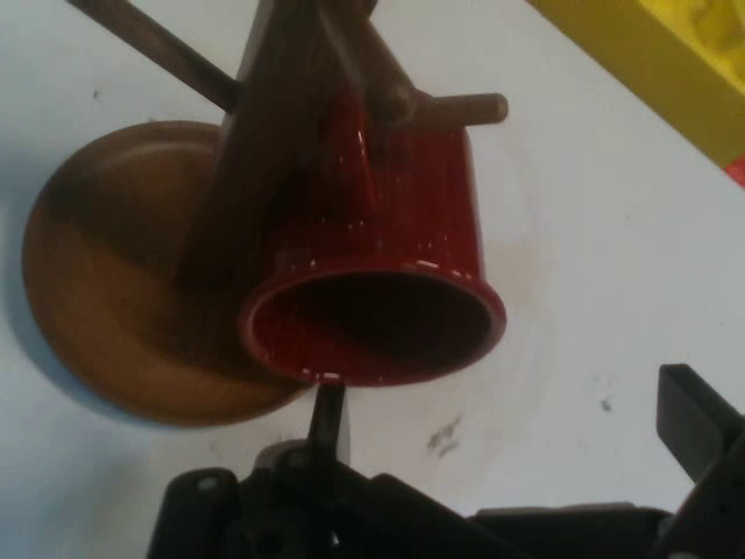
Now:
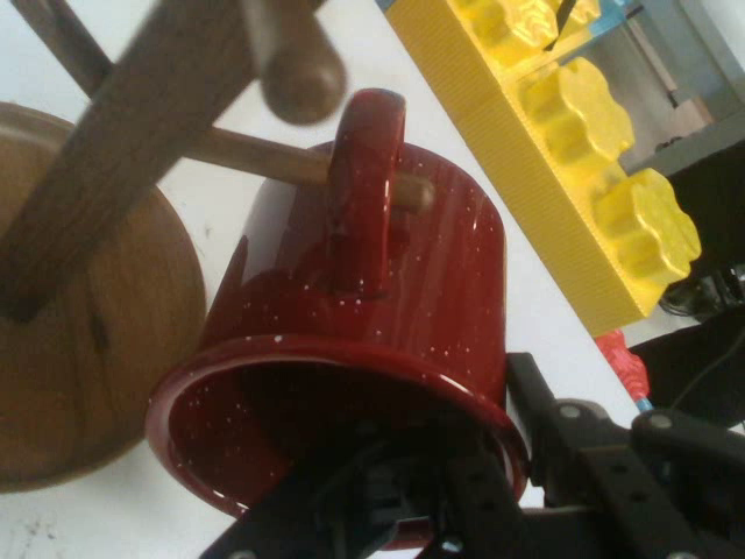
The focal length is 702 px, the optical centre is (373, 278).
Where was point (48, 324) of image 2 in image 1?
[238, 289]
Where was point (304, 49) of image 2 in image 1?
[384, 83]
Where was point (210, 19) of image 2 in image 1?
[302, 38]
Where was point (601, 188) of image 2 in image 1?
[701, 9]
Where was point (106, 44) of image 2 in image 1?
[203, 43]
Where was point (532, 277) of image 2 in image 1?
[640, 129]
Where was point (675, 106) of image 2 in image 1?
out of view
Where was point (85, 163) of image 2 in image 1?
[238, 164]
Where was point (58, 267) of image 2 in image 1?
[236, 244]
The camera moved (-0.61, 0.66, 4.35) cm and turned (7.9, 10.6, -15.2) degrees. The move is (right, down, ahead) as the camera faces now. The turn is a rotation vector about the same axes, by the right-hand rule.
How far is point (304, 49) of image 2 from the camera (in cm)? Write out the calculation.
In image 1: (384, 83)
Lens distortion: small
Without the rotation = (384, 83) rotated by (-7.9, -10.6, 15.2) degrees = (293, 175)
Disparity in y = 175 - 49 = 126 px
Pixels from centre = 175 - 278 = -103 px
Depth = (focal length · move down - pixels from centre · move ahead) / disparity = (702 · 0.66 - (-103) · 4.35) / 126 = (463.32 - (-448.05)) / 126 = 911.37 / 126 = 7.2 cm
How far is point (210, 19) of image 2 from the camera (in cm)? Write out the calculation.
In image 1: (302, 38)
Lens distortion: small
Without the rotation = (302, 38) rotated by (-7.9, -10.6, 15.2) degrees = (227, 109)
Disparity in y = 109 - 19 = 90 px
Pixels from centre = 109 - 278 = -169 px
Depth = (focal length · move down - pixels from centre · move ahead) / disparity = (702 · 0.66 - (-169) · 4.35) / 90 = (463.32 - (-735.15)) / 90 = 1198.47 / 90 = 13.3 cm
